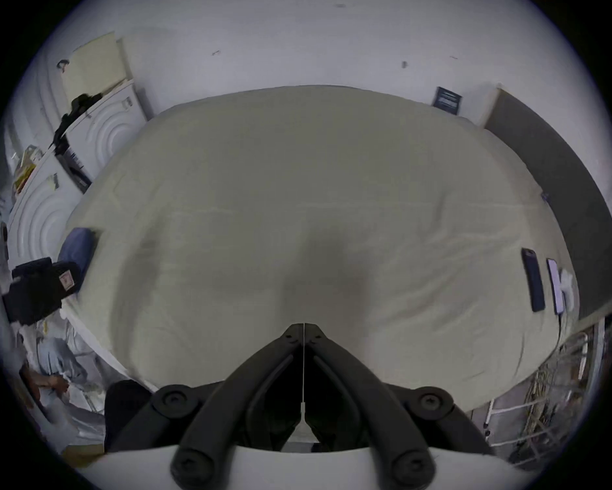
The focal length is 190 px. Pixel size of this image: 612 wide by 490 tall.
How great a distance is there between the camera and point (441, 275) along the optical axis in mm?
221

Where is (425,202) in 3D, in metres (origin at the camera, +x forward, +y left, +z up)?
(0.280, -0.213, 0.075)

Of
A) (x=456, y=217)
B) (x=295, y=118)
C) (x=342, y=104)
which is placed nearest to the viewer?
(x=456, y=217)

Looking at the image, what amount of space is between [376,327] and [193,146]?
1.872 feet

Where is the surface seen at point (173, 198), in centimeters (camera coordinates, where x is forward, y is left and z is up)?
(30.3, 26.7, 9.3)

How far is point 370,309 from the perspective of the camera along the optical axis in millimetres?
208

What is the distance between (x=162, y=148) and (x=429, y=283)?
0.769 m

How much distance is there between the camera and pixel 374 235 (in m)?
0.253

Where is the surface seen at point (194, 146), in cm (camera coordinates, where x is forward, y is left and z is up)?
(39.7, 30.1, 26.6)

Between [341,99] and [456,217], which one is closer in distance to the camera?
[456,217]

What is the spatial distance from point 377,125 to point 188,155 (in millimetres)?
514

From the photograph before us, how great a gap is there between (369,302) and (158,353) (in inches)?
11.95

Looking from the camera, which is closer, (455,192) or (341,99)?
(455,192)

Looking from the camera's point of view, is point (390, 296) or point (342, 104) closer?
point (390, 296)

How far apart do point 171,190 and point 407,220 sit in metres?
0.455

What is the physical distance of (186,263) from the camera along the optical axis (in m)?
0.240

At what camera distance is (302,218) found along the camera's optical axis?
0.881ft

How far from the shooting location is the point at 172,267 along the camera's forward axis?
0.778 ft

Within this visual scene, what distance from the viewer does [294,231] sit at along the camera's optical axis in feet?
0.849

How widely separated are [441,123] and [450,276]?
674 millimetres

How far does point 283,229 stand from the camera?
0.856 ft

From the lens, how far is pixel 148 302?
0.211 metres

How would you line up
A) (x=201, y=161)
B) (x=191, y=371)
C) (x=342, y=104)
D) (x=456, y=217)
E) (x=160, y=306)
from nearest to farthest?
(x=191, y=371)
(x=160, y=306)
(x=456, y=217)
(x=201, y=161)
(x=342, y=104)
